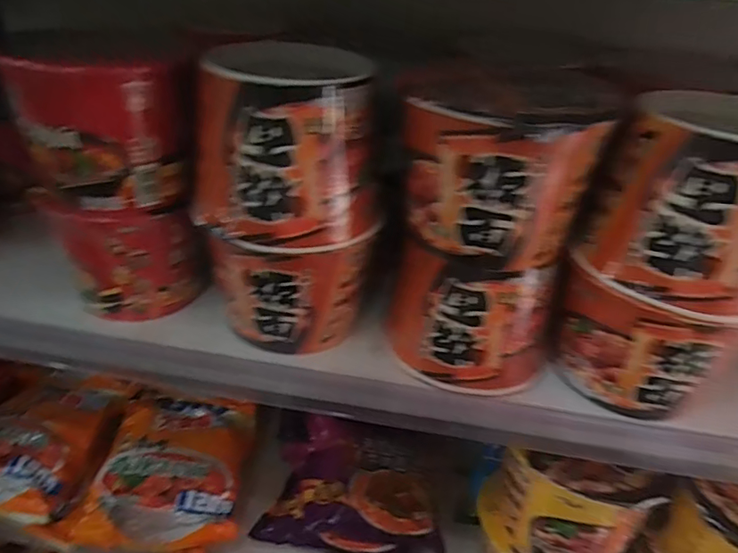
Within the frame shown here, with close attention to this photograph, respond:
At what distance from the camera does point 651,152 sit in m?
0.32

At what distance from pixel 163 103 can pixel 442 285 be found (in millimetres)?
227

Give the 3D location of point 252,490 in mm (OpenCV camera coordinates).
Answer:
(-141, 260, 642)

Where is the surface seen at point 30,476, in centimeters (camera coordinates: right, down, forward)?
(-35.8, 21.2, 55.8)

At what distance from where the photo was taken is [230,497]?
0.57 m

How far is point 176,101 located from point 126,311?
0.613 ft

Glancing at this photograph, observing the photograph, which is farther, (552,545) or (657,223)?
(552,545)

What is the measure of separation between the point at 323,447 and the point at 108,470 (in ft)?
0.79

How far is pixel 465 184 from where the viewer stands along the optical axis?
319mm

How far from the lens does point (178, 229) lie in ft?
1.36

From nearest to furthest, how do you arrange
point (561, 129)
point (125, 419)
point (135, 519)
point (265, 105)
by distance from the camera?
point (561, 129) < point (265, 105) < point (135, 519) < point (125, 419)

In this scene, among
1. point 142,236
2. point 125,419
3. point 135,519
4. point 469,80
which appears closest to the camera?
point 469,80

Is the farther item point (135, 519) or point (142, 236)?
point (135, 519)

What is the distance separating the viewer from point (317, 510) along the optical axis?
562mm

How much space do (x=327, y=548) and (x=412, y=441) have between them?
0.534 feet

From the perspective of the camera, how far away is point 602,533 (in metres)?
0.44

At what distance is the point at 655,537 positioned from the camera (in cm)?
50.5

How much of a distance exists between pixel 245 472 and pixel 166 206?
0.38m

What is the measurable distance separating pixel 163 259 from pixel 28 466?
326 mm

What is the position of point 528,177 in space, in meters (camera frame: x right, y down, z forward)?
(0.093, -0.058, 0.307)

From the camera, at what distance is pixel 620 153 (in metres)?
0.34

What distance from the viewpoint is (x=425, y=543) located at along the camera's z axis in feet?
1.93
